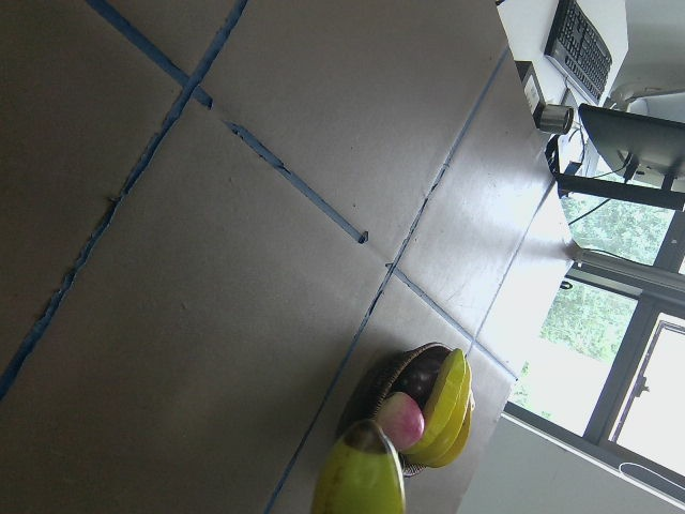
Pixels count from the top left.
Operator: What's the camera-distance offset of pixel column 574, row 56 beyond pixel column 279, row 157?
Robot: 28.0 inches.
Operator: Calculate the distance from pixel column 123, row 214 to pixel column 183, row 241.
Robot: 2.4 inches.
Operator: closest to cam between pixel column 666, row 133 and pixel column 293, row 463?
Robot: Pixel column 293, row 463.
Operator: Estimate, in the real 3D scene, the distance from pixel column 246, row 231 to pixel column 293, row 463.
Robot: 13.6 inches.
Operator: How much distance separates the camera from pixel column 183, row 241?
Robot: 17.4 inches.
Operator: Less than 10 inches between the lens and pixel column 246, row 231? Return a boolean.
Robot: False
